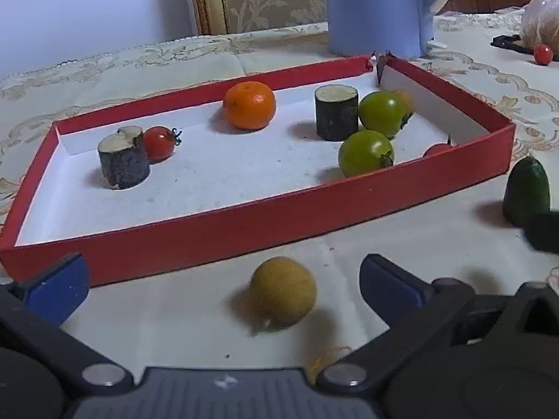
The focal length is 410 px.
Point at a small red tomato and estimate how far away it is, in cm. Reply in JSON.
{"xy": [161, 139], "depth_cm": 30.5}
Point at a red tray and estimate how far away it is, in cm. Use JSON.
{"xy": [216, 234], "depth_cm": 19.7}
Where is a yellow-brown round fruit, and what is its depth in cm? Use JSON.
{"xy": [281, 286], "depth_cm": 15.7}
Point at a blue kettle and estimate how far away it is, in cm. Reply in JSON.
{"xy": [382, 5], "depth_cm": 45.2}
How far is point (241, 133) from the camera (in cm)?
33.6
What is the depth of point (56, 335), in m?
0.071
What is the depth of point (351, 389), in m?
0.056
